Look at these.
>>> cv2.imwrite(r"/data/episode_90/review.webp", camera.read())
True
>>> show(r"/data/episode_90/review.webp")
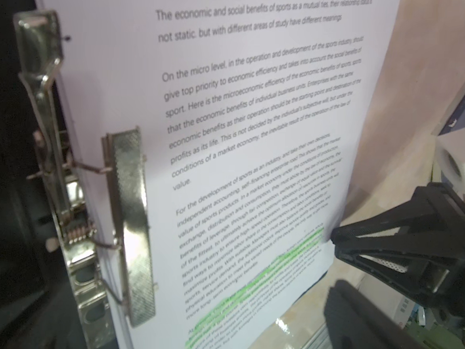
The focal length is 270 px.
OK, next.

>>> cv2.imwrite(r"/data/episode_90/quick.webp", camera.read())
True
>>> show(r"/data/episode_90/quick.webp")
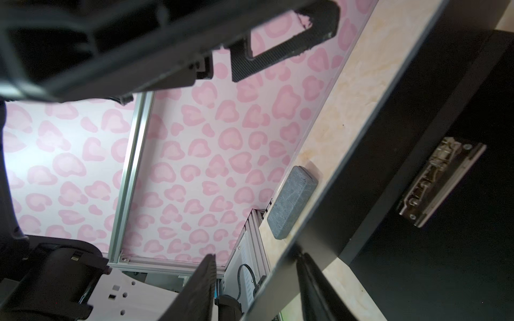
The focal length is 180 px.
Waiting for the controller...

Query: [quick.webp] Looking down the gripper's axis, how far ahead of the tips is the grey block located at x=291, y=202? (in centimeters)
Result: 24.8
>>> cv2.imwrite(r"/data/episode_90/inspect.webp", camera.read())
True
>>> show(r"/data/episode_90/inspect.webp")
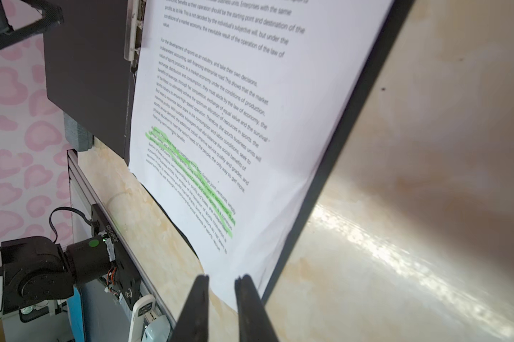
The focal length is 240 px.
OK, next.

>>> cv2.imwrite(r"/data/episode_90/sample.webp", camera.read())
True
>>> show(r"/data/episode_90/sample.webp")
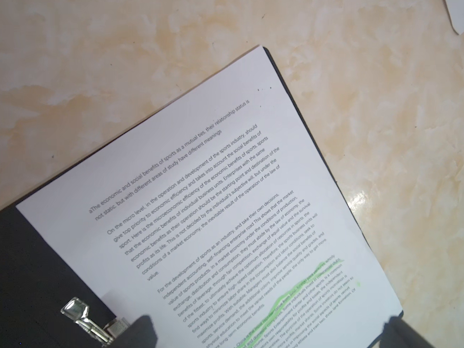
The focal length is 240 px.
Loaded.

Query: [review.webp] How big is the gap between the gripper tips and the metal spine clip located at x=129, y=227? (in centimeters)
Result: 3.6
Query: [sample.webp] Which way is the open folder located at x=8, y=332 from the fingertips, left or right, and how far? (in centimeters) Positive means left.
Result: 18.0
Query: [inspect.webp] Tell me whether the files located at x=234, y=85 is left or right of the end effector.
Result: right
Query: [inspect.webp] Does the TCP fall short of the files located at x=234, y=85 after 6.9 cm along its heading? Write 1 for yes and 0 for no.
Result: 1
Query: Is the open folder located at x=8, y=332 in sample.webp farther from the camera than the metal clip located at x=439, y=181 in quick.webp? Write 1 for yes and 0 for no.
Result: 0
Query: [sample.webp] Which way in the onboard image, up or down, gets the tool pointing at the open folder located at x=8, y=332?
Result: down
